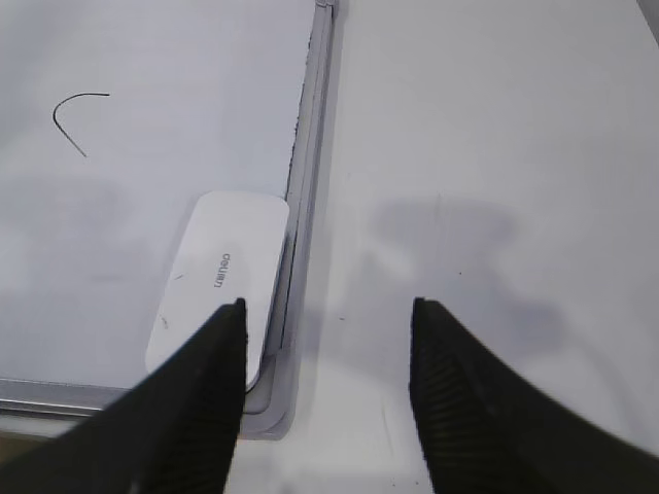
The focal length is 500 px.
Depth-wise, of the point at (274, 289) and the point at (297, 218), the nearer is the point at (274, 289).
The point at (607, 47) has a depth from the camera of 48.8 centimetres.
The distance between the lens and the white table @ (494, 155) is 40.8 centimetres.
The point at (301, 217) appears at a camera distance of 36.0 centimetres.
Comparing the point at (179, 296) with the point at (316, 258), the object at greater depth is the point at (316, 258).
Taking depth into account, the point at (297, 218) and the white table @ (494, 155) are 17.2 centimetres apart.
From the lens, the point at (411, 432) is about 29.0 centimetres away.
